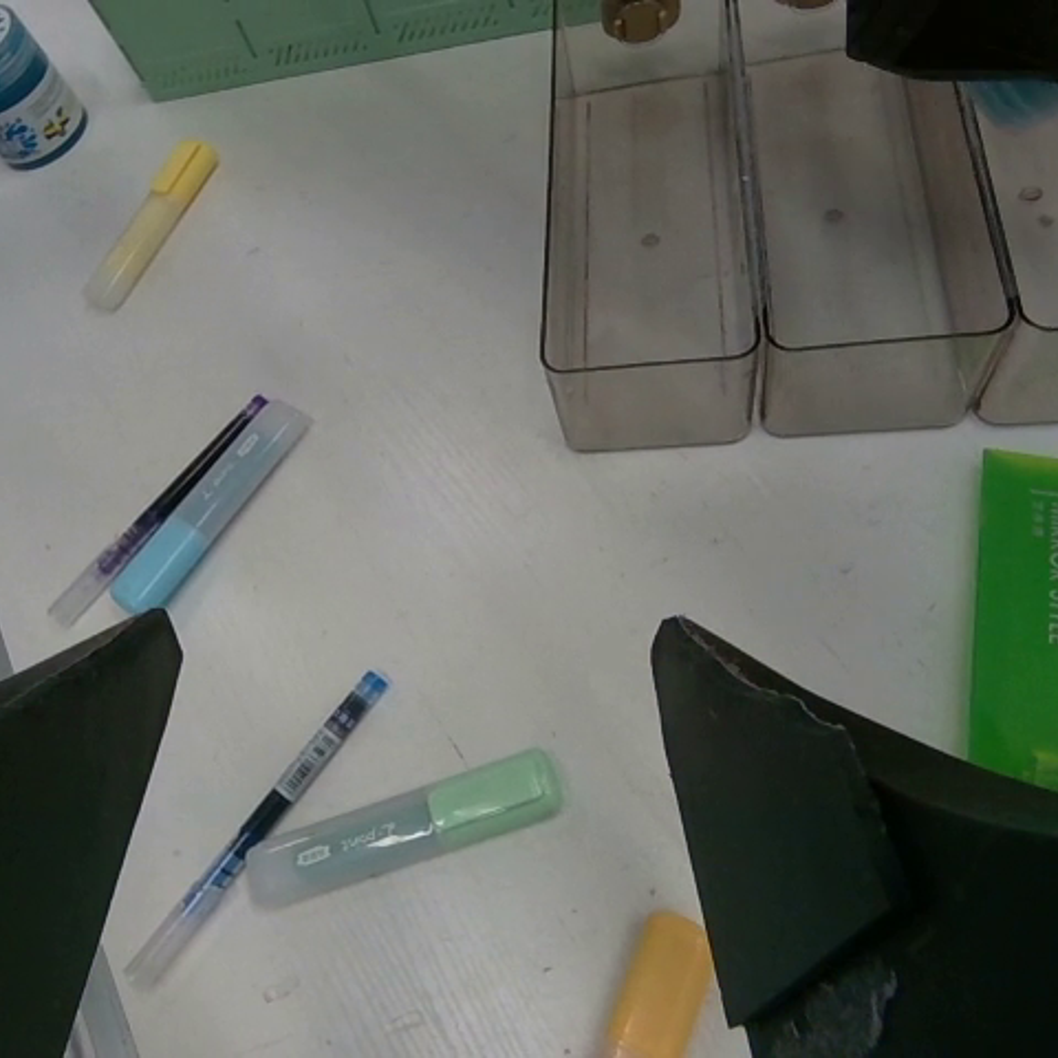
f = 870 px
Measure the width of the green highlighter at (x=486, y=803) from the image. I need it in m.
It's about 0.024 m across.
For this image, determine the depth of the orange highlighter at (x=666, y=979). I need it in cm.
It's 26.2 cm away.
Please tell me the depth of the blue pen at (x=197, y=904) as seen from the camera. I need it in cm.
Depth: 32.2 cm.
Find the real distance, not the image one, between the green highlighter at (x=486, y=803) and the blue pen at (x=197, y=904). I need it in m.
I'd say 0.118 m.
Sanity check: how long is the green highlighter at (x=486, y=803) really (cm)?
Probably 12.0 cm.
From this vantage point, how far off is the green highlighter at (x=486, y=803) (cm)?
30.2 cm or so.
